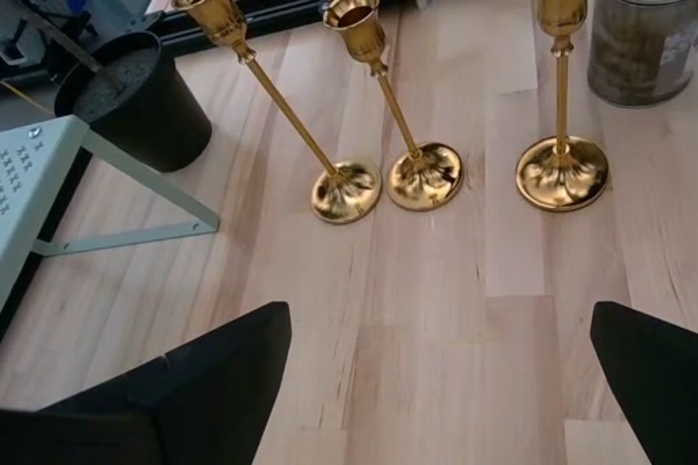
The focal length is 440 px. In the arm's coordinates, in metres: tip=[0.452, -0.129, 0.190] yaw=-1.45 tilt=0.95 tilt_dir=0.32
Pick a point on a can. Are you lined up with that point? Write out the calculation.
Can: at (648, 31)
Spot straight below the gripper: (506, 444)
Offset right in the picture ≈ 0.132 m
Offset up in the picture ≈ 0.242 m
Picture right, in the arm's axes = (cos(yaw), sin(yaw)) = (cos(-1.45), sin(-1.45)) = (0.121, -0.993)
Picture up, in the arm's axes = (-sin(yaw), cos(yaw)) = (0.993, 0.121)
Move = offset right × picture right + offset up × picture up = 0.132 × (0.121, -0.993) + 0.242 × (0.993, 0.121) = (0.256, -0.102) m
New position = tip + move = (0.452, -0.129) + (0.256, -0.102) = (0.708, -0.231) m
Length of the move = √(0.256² + (-0.102)²) = 0.276 m
Lined up (within 0.02 m)? 0.276 ≥ 0.02, so no
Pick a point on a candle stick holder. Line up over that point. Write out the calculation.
Candle stick holder: at (345, 192)
Spot straight below the gripper: (506, 444)
Offset right in the picture ≈ -0.109 m
Offset up in the picture ≈ 0.200 m
Picture right, in the arm's axes = (cos(yaw), sin(yaw)) = (cos(-1.45), sin(-1.45)) = (0.121, -0.993)
Picture up, in the arm's axes = (-sin(yaw), cos(yaw)) = (0.993, 0.121)
Move = offset right × picture right + offset up × picture up = -0.109 × (0.121, -0.993) + 0.200 × (0.993, 0.121) = (0.185, 0.132) m
New position = tip + move = (0.452, -0.129) + (0.185, 0.132) = (0.637, 0.003) m
Length of the move = √(0.185² + 0.132²) = 0.227 m
Lined up before the move (within 0.02 m)? 0.227 ≥ 0.02, so no
